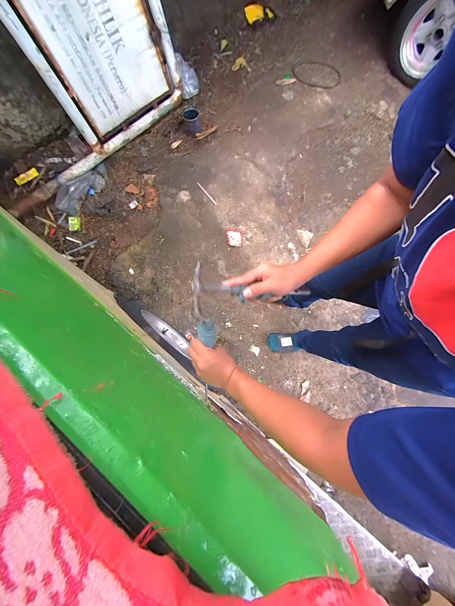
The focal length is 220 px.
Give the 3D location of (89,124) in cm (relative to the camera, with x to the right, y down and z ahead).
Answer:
(-70.4, -90.7, 110.2)

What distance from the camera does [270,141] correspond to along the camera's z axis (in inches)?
52.71

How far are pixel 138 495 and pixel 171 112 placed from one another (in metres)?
1.741

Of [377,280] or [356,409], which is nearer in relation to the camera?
[377,280]

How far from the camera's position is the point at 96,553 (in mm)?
151

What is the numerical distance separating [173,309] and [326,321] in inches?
33.29

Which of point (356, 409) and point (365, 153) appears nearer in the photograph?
point (356, 409)

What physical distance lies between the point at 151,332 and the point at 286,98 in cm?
167.9

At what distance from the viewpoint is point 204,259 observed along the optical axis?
122.4cm

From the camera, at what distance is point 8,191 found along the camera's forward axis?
48.31 inches

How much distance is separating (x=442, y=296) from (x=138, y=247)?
1.261 metres

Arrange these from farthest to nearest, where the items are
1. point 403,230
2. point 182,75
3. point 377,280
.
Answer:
point 182,75 > point 377,280 > point 403,230

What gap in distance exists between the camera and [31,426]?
0.186m

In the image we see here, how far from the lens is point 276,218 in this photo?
4.241 feet

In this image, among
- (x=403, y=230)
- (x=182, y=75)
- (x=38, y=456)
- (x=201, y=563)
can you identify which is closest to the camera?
(x=38, y=456)

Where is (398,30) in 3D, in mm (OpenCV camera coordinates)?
(1003, -1604, 1274)

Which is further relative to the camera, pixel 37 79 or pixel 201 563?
pixel 37 79

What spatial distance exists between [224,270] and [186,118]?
35.58 inches

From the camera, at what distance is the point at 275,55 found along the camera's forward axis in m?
1.412

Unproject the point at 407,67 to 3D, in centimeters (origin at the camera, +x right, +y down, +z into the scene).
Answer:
(114.3, -149.3, 137.5)

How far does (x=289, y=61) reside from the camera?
4.668 ft

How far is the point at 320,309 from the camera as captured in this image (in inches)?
47.98

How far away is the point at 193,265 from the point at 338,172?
3.682ft
